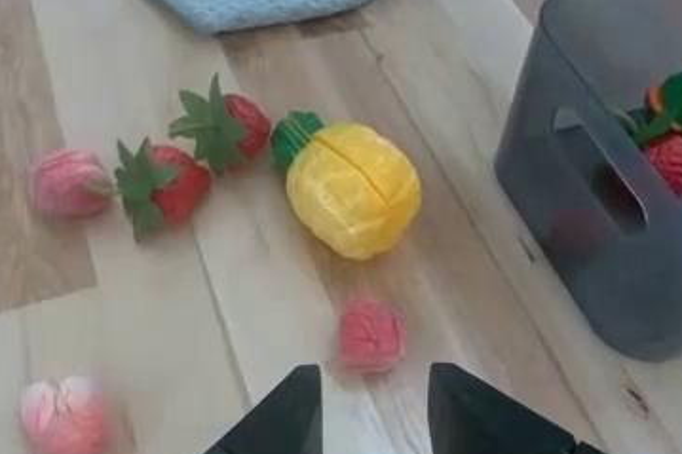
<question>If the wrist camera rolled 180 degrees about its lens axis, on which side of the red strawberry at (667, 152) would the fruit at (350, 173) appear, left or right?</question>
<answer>right</answer>
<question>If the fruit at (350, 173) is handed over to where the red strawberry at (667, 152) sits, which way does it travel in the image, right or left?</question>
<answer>right</answer>
